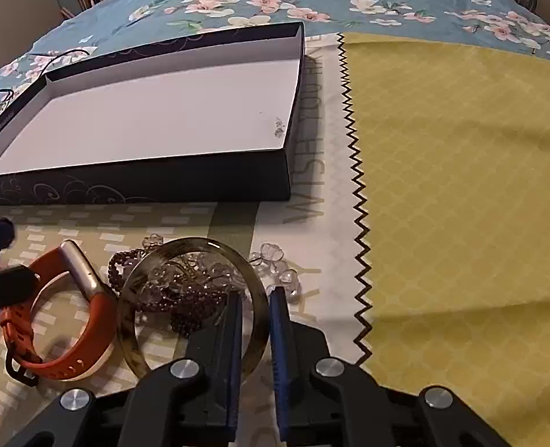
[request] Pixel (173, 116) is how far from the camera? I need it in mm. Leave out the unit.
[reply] 248
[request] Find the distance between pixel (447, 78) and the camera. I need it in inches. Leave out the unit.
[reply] 9
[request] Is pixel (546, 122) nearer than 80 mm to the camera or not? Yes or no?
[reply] no
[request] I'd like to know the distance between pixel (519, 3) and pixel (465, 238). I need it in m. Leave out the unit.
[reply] 2.57
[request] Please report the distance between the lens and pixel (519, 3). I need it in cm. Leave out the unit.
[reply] 158
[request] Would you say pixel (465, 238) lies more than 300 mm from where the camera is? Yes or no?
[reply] no
